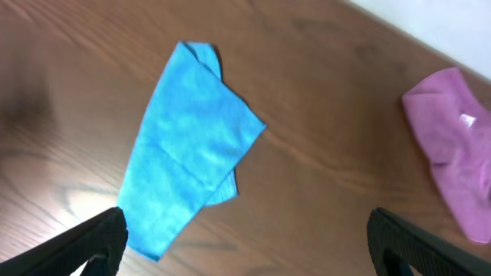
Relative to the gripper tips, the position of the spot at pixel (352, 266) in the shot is lower.
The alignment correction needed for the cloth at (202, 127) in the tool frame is 7.3 centimeters to the left and 9.2 centimeters down.
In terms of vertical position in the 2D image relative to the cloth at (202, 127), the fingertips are further down.
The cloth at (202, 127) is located 34.6 centimeters from the end effector's fingertips.
